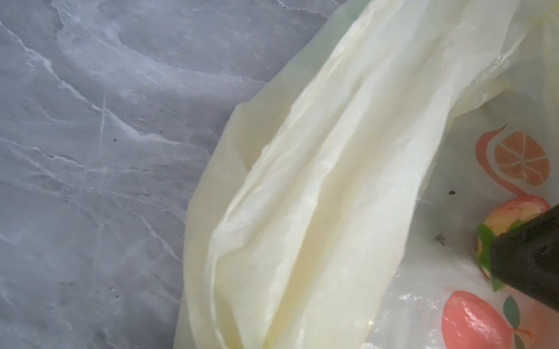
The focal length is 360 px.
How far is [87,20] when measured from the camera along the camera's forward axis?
0.828ft

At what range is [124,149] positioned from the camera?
208 mm

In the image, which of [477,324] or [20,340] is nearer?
[20,340]

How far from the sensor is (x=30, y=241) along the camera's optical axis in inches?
6.88

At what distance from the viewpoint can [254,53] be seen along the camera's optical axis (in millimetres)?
266

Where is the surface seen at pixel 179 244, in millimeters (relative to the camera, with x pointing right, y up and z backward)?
(-49, -34, -184)

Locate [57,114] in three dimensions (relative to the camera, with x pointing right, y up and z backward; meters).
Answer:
(-0.116, 0.027, -0.213)

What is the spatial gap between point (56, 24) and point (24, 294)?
0.16 meters

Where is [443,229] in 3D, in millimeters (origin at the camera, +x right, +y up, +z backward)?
(104, -33, -213)

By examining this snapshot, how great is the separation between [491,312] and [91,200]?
226mm

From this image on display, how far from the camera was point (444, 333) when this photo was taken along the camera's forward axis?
0.18 metres

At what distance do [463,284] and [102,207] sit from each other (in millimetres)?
202

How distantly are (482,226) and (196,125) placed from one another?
186mm

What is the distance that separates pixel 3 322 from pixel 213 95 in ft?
0.50

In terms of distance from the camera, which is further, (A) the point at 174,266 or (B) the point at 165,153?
(B) the point at 165,153

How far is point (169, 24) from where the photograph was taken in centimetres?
26.5

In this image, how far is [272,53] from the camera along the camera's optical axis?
0.881ft

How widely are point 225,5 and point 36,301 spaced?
0.22 m

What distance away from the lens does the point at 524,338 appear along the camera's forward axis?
18.3 centimetres

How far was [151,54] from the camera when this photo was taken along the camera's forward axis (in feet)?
0.81
